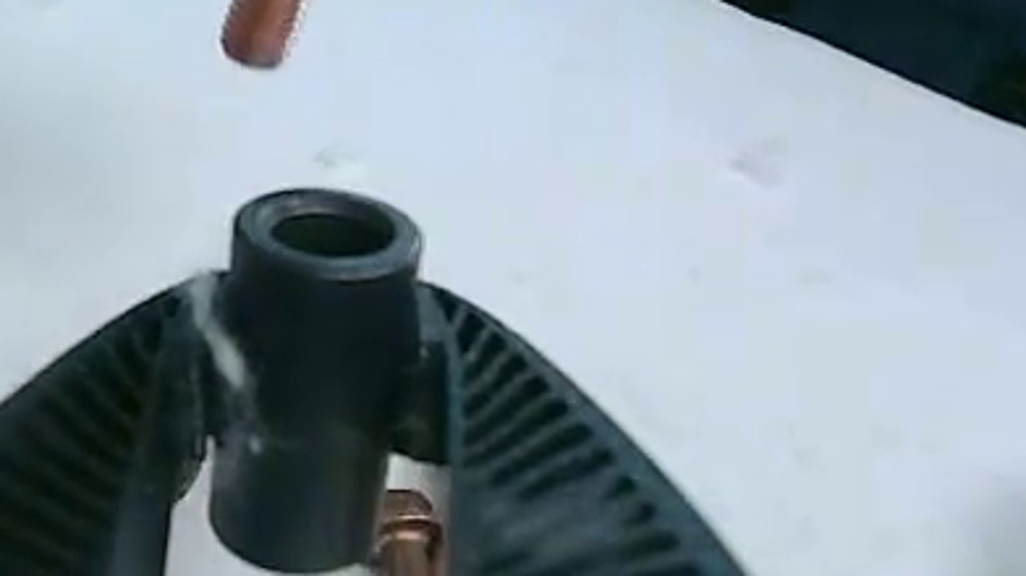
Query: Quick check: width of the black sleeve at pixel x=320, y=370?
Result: Probably around 21 millimeters.
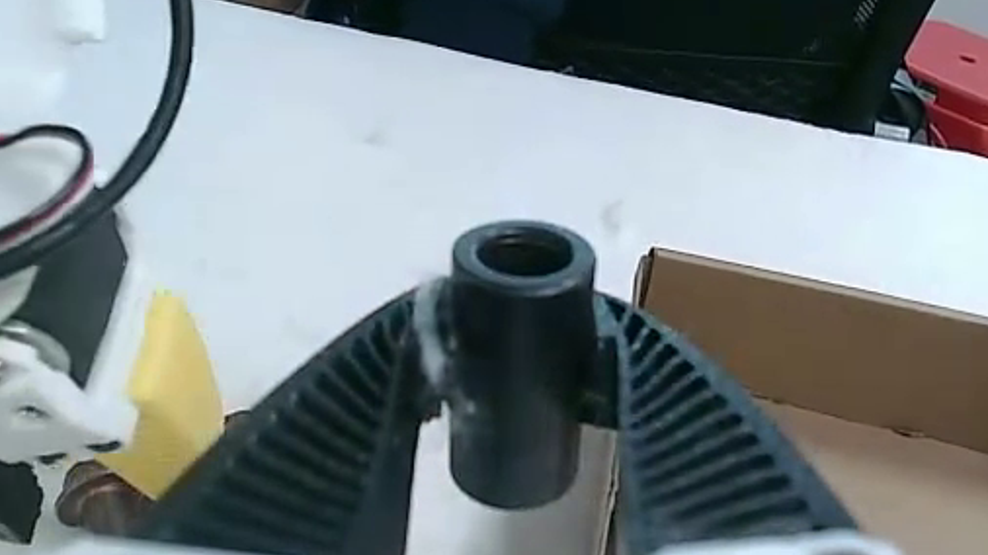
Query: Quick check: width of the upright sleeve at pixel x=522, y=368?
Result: Probably around 23 millimeters.
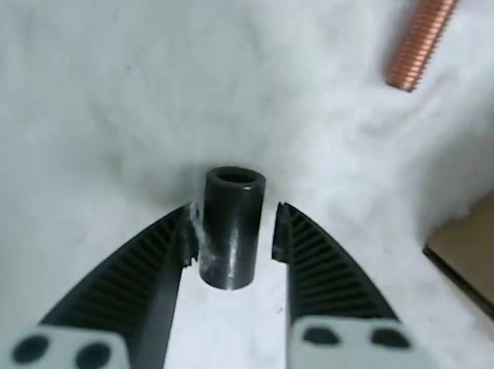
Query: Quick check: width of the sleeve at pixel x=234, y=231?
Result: Probably around 18 millimeters.
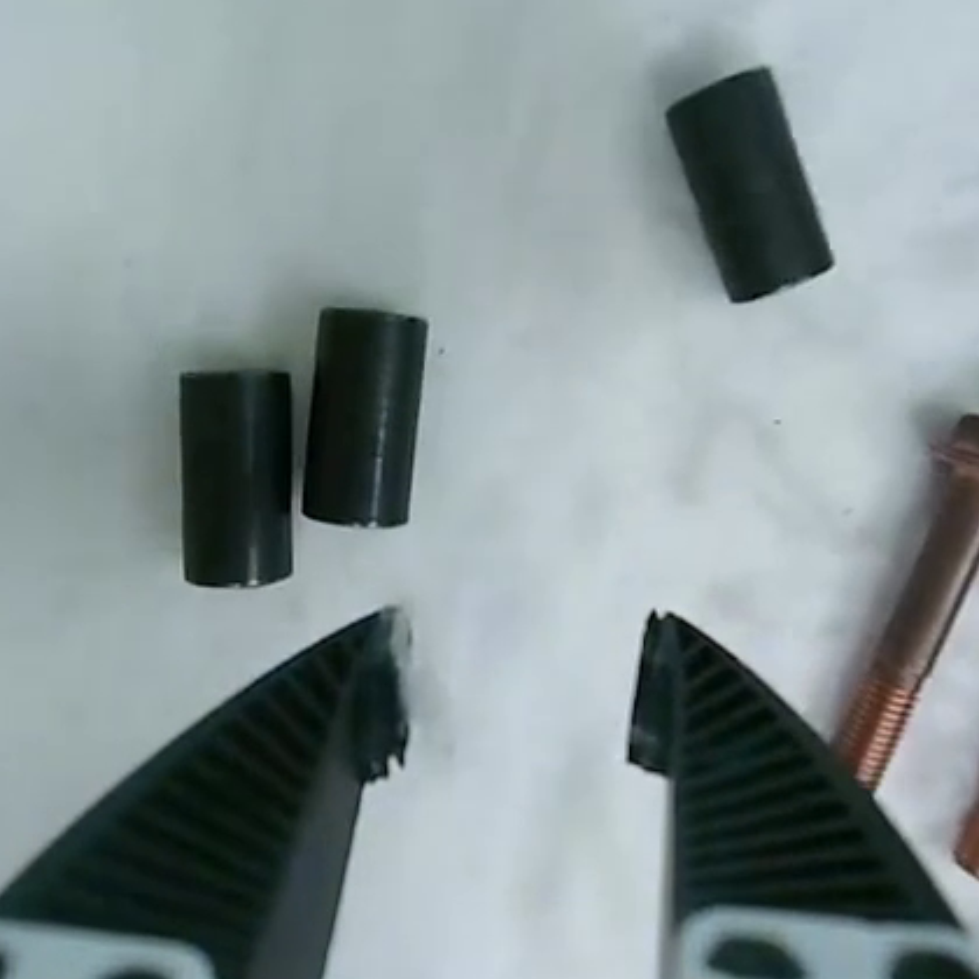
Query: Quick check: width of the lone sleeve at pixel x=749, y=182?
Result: Probably around 17 millimeters.
